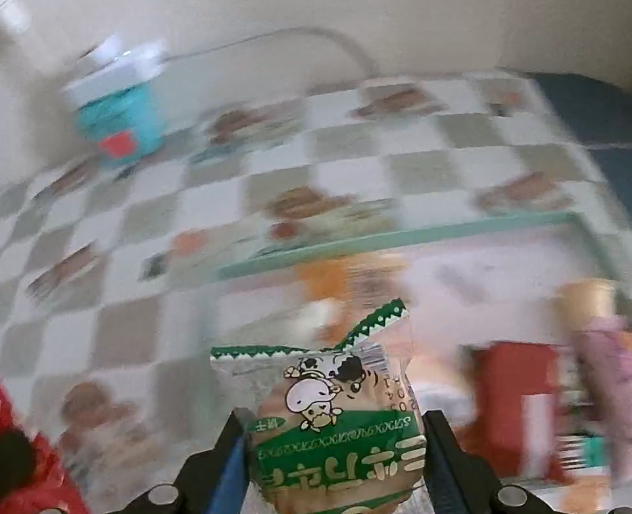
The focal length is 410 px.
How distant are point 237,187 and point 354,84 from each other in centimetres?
20.0

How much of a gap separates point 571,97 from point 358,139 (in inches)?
11.87

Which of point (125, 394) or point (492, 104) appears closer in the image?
point (125, 394)

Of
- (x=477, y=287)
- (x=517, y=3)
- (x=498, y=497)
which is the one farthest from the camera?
(x=517, y=3)

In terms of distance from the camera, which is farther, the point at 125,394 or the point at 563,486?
the point at 125,394

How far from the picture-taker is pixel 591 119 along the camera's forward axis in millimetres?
389

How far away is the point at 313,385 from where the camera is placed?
10.6cm

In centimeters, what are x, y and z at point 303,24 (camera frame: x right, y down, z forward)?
(-1.7, -27.0, 41.2)

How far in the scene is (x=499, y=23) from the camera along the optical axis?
41.6 centimetres

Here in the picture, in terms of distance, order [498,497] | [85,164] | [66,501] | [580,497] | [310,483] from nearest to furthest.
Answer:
1. [498,497]
2. [310,483]
3. [66,501]
4. [580,497]
5. [85,164]

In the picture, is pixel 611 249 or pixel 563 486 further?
pixel 611 249

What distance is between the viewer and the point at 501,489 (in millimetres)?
71

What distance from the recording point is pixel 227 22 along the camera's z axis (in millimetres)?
397

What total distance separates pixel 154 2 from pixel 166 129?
0.543ft

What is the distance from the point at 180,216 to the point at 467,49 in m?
0.40

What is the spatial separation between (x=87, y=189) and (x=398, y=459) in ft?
1.53

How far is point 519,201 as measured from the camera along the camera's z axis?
1.038ft

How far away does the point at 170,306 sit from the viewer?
11.83 inches

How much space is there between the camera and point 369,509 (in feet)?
0.30

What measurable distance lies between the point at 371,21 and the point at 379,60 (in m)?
0.06

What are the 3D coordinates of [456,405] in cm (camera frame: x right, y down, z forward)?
(6.6, 6.8, 17.3)

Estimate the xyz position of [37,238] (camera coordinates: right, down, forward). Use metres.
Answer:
(-0.325, -0.033, 0.393)

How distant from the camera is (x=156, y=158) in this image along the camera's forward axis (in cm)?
43.4
